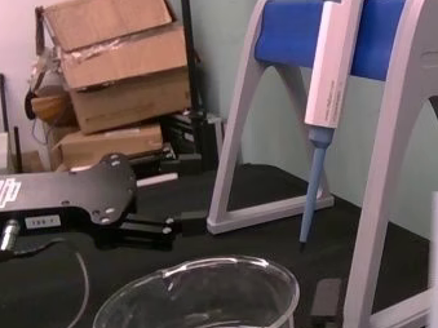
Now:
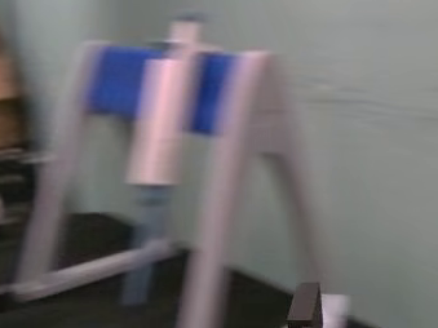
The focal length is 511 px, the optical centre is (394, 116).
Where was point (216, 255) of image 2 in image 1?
[383, 198]
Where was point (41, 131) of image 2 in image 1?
[210, 96]
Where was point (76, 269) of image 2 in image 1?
[250, 210]
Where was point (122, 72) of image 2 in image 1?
[290, 24]
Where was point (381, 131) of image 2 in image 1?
out of view
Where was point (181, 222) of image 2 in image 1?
[334, 181]
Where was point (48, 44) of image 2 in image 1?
[220, 17]
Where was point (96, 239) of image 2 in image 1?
[264, 187]
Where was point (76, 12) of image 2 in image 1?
out of view
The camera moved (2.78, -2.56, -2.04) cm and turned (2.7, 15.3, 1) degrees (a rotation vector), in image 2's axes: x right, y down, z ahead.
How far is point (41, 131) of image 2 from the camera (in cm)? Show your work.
In image 1: (210, 96)
Lens distortion: small
Without the rotation = (210, 96) rotated by (-2.7, -15.3, -1) degrees = (35, 124)
Parallax in y = 124 − 131 = -7 px, too small to triangulate
Depth by eye ≈ 160.7 cm
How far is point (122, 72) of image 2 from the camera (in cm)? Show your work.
In image 1: (290, 24)
Lens distortion: small
Without the rotation = (290, 24) rotated by (-2.7, -15.3, -1) degrees = (136, 44)
Parallax in y = 44 − 72 = -28 px
Pixels from centre = 44 − 116 = -72 px
Depth = (focal length × move down − pixels from centre × move ahead) ÷ parallax = (511 × (-2.56) − (-72) × (-2.04)) ÷ (-28) = (-1308.16 − 146.88) ÷ (-28) = -1455.04 ÷ (-28) = 52.0 cm
